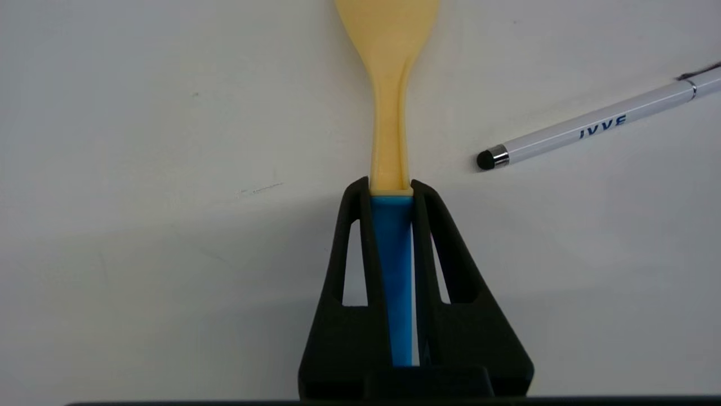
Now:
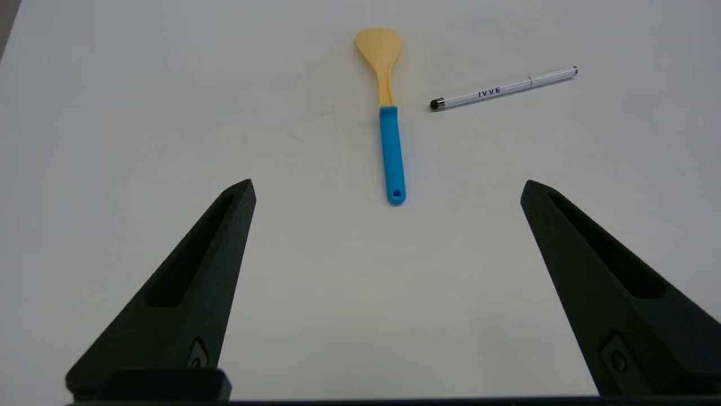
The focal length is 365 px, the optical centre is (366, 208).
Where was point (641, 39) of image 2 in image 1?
out of view
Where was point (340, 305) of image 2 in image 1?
out of view
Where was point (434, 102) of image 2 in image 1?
[484, 157]
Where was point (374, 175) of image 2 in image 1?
hidden
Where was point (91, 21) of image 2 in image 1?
out of view
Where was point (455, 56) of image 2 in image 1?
[536, 18]
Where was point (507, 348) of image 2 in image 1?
out of view
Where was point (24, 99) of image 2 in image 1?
out of view
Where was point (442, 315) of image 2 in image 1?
out of view
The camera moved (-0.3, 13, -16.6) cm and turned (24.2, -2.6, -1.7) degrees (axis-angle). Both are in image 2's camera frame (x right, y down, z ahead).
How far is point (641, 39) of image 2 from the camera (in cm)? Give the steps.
Match in image 1: out of view, so can't triangulate
Estimated depth ≈ 34.7 cm
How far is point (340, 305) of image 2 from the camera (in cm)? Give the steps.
Match in image 1: out of view, so can't triangulate
Estimated depth ≈ 24.3 cm
